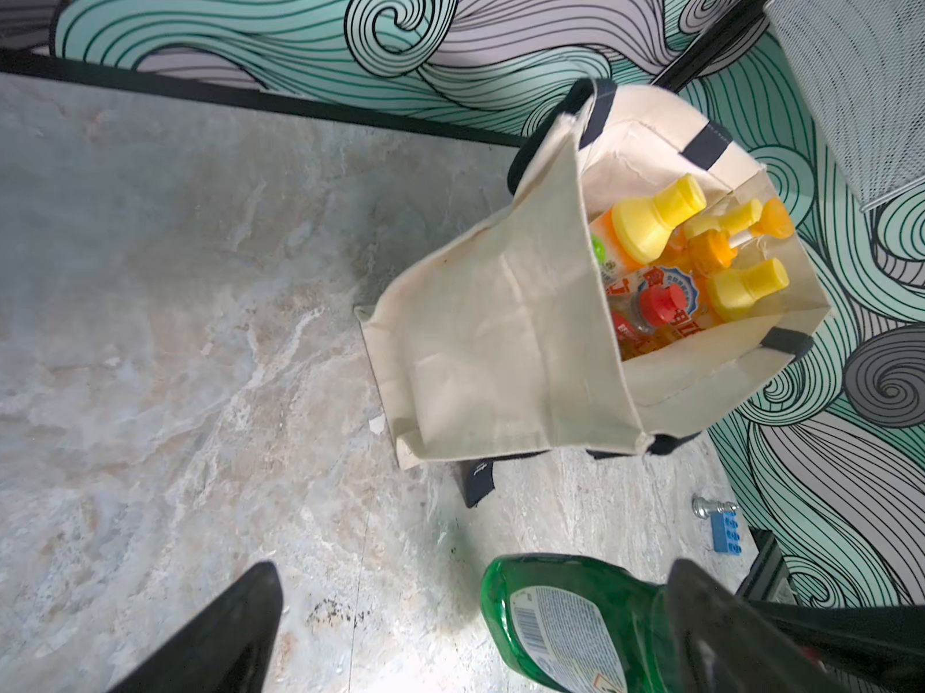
lateral correction for the cream shopping bag located at (494, 336) ... right
gripper advance to level with the cream shopping bag located at (494, 336) ... 14.9 cm
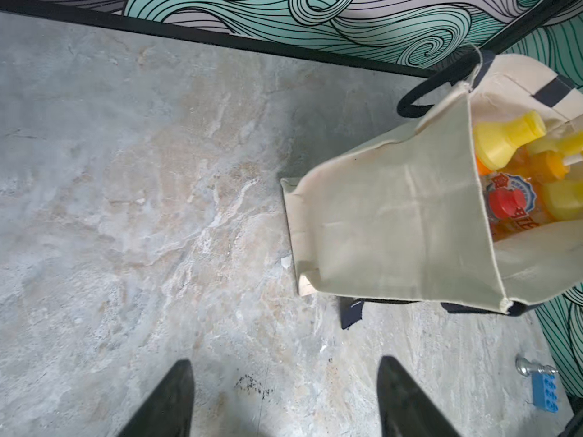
lateral correction for the bag located at (387, 220) ... right
gripper advance to level with the bag located at (387, 220) ... 16.9 cm
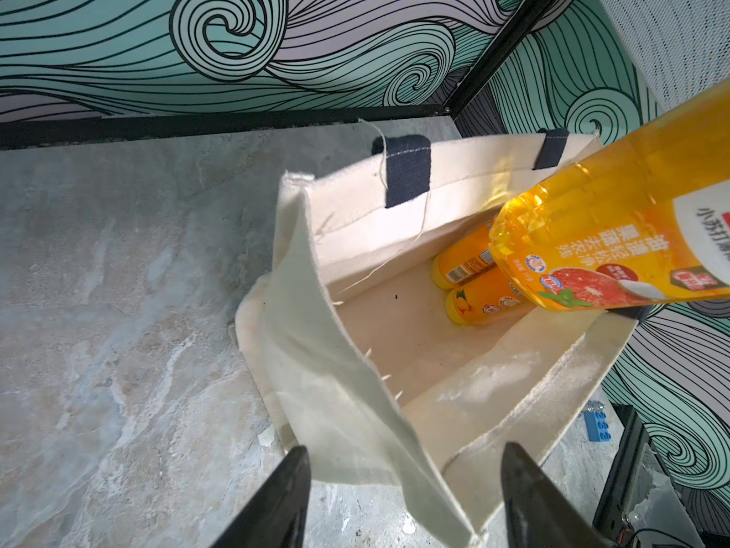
lateral correction for the bottle located at (636, 223) ... right
gripper advance to level with the bottle located at (636, 223) ... 10.0 cm
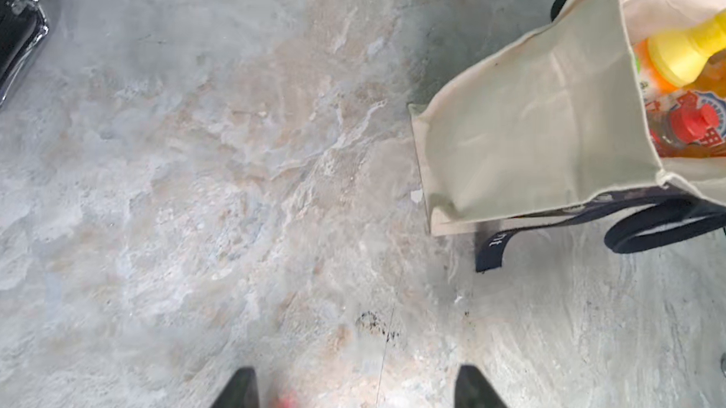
lateral correction for the packed bottles located at (697, 45) ... right
gripper advance to level with the packed bottles located at (697, 45) ... 28.9 cm
